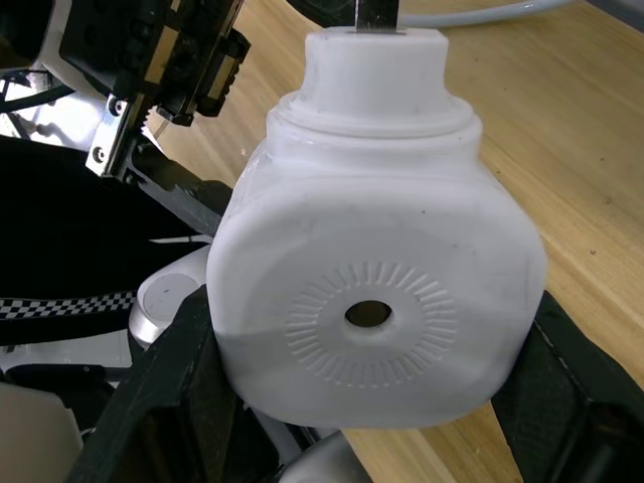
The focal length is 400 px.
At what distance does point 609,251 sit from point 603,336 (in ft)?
0.133

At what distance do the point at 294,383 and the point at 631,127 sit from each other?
204 millimetres

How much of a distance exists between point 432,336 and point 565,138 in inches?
7.01

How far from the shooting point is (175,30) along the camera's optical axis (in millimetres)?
117

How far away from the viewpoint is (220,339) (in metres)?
0.070

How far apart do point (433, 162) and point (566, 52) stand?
7.76 inches

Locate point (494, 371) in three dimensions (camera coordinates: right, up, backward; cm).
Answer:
(3.2, -2.5, -7.2)

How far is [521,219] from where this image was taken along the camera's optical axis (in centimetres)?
6.1

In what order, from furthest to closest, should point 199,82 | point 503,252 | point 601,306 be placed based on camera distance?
point 601,306 → point 199,82 → point 503,252

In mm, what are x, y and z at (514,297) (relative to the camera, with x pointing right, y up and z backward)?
(32, -10, -64)

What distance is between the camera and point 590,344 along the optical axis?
0.211 ft

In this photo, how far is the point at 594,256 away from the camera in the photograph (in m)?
0.186

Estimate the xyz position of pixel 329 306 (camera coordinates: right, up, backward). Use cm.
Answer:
(0.1, -1.2, -6.7)

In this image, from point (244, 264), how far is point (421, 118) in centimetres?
3.6

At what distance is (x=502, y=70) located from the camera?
0.215 m

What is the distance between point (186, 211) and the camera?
13.1cm

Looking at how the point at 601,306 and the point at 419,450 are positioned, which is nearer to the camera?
the point at 601,306

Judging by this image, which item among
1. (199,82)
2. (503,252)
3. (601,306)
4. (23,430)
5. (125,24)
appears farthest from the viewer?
(23,430)

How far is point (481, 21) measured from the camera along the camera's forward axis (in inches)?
8.80

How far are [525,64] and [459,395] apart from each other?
201mm

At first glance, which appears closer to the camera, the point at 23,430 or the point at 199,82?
the point at 199,82

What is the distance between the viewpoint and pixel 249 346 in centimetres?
7.0
